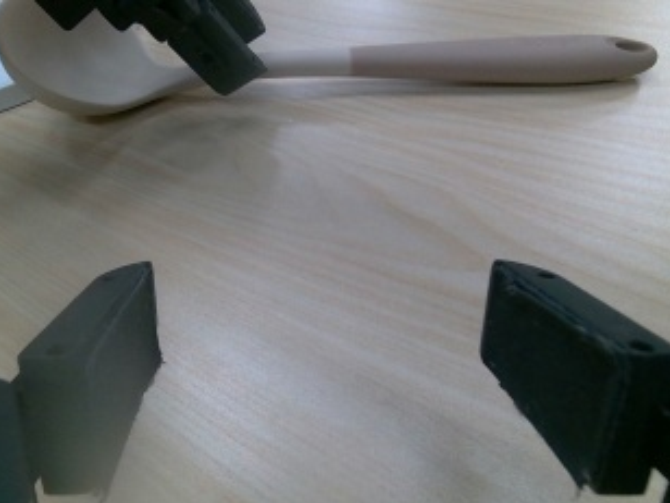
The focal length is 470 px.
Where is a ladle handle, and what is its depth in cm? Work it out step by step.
Pixel: (577, 59)
Endpoints: (458, 42), (458, 81)
Size in the image = 81 - 42 = 39 px
True size ~ 1.7 cm
Depth = focal length * true size / size in the image = 470 * 1.7 / 39 = 20.5 cm
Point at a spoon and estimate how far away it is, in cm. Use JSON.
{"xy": [88, 70], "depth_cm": 23.6}
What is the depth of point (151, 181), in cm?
21.1
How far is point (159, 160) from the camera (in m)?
0.220
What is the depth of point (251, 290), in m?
0.168
